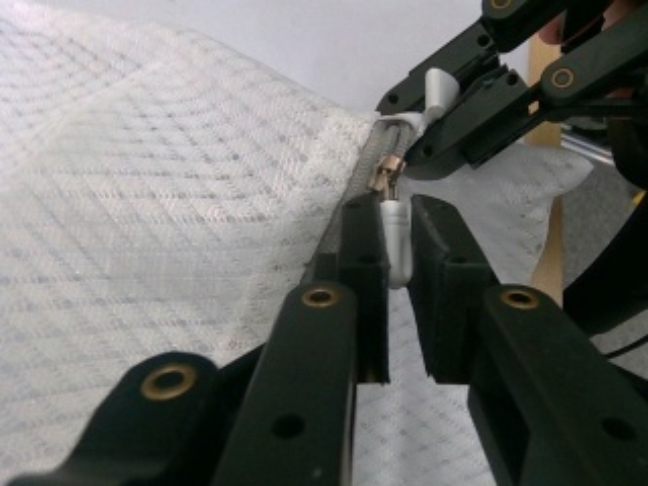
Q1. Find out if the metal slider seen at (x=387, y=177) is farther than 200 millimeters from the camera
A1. No.

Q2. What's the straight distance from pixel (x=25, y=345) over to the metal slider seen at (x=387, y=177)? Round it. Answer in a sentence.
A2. The vector from pixel (x=25, y=345) to the metal slider seen at (x=387, y=177) has a length of 12 centimeters.

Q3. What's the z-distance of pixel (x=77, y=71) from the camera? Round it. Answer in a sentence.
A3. In camera coordinates, pixel (x=77, y=71) has a depth of 19 centimeters.

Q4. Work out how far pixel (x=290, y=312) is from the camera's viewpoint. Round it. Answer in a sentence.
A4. Along the camera's viewing axis, pixel (x=290, y=312) is 7 centimeters out.

